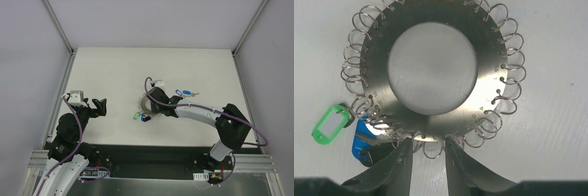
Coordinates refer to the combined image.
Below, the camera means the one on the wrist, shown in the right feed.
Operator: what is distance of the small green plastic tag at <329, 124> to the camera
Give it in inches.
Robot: About 8.5 in
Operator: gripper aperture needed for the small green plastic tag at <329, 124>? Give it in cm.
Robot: About 2.3 cm
